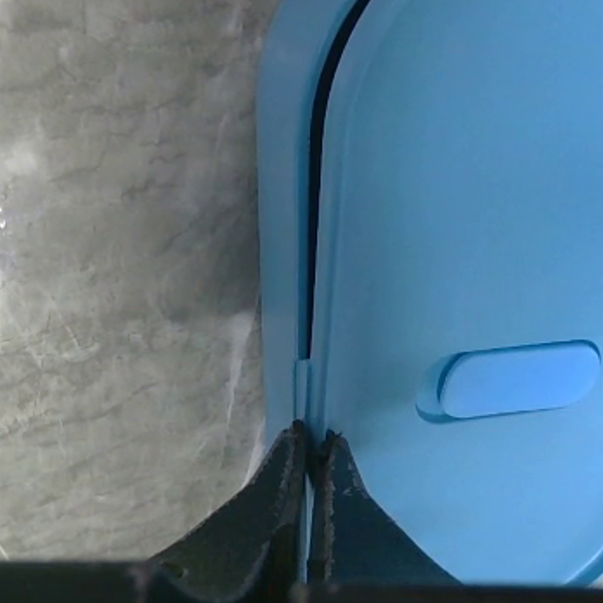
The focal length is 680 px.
**Find: distance between gripper tips and the blue lid at (531,181). (in centimeters)**
7.0

